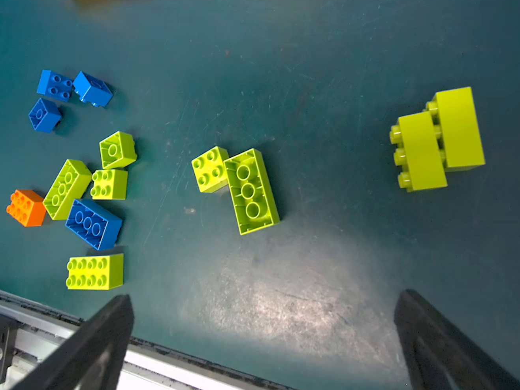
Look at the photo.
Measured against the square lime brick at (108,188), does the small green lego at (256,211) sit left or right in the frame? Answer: right
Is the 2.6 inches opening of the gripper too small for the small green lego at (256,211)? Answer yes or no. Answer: no
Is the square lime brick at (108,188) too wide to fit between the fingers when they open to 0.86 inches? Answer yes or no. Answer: yes
